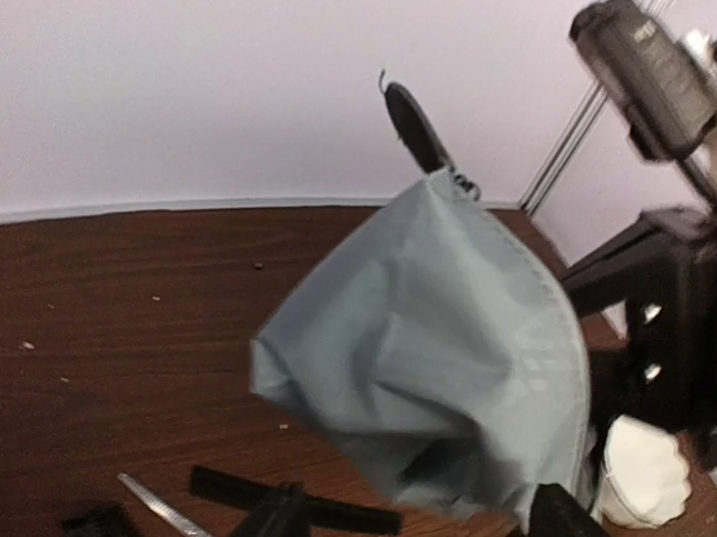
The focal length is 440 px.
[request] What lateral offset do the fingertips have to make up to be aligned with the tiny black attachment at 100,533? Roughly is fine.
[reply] Roughly 0.22 m left.
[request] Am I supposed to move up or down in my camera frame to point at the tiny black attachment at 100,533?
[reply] In the picture, down.
